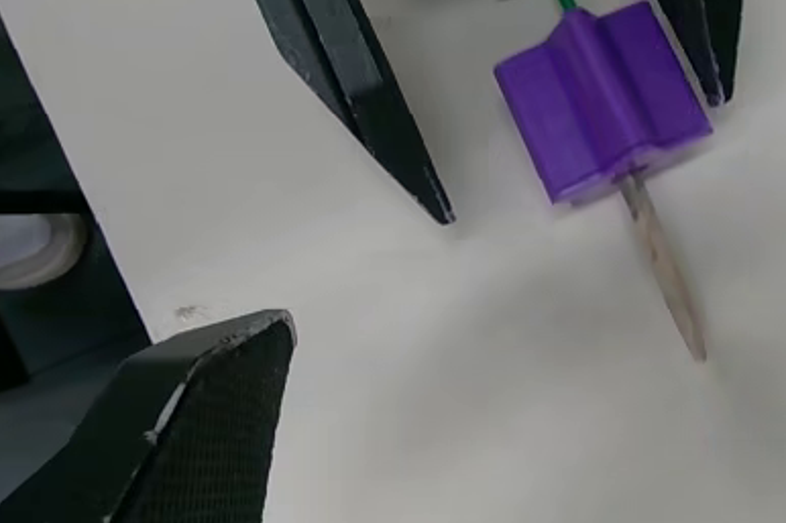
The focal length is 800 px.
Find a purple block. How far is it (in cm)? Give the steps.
Pixel: (603, 104)
Edge pixels: (522, 133), (675, 57)
Span in pixels = sqrt((675 - 522)^2 + (133 - 57)^2) = 171 px
Actual span: about 3.3 cm
Depth = focal length * actual span / span in pixels = 800 * 3.3 / 171 = 15.4 cm
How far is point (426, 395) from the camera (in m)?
0.160
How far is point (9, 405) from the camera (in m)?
0.295
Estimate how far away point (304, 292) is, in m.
0.165
